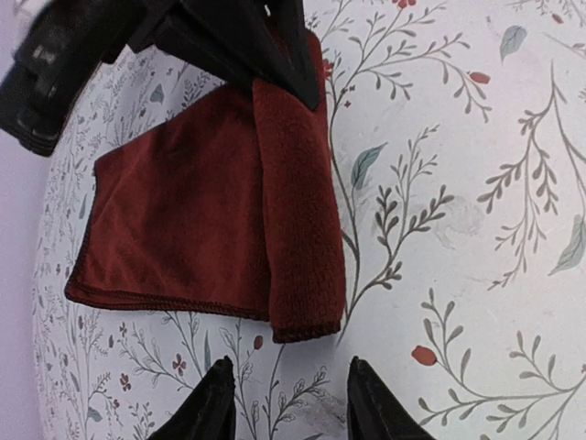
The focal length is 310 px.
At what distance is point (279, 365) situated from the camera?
0.480ft

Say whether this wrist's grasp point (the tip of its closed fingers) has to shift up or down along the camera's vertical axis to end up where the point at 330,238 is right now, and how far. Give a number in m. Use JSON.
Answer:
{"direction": "up", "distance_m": 0.043}

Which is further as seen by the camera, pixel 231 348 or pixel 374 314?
pixel 231 348

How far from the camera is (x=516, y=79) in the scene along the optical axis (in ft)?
0.377

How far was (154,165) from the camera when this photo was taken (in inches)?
8.16

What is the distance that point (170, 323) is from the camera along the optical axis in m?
0.192

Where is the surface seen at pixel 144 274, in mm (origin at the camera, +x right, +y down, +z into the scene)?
(-100, 40, 195)

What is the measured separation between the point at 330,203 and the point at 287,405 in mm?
104

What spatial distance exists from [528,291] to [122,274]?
247 millimetres

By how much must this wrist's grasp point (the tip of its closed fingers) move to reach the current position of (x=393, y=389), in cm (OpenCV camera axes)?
(4.4, 2.4, 2.3)

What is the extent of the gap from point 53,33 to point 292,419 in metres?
0.180

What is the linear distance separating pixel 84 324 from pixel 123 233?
0.138 meters

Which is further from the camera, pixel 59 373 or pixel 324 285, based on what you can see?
pixel 59 373

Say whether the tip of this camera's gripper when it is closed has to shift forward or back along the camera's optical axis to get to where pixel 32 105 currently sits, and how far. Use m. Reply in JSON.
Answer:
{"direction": "back", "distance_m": 0.039}

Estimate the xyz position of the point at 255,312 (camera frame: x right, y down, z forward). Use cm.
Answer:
(-1.7, 4.7, 14.6)

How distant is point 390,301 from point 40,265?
0.498m

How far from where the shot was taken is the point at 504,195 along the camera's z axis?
11.1 centimetres

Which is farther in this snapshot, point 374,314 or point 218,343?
point 218,343

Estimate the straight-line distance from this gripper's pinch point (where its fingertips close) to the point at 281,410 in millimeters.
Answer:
67

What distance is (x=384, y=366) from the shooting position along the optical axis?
12.2cm

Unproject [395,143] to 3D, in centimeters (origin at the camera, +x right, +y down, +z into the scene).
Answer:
(5.0, -3.5, 14.2)

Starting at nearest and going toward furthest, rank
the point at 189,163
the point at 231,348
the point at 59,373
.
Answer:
the point at 231,348 < the point at 189,163 < the point at 59,373

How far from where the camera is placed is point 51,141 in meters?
0.067

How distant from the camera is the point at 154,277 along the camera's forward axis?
18.9 cm

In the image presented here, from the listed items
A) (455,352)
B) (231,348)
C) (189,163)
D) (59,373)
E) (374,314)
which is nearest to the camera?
(455,352)

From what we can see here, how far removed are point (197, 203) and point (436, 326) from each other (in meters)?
0.146

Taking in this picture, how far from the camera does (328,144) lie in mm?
155
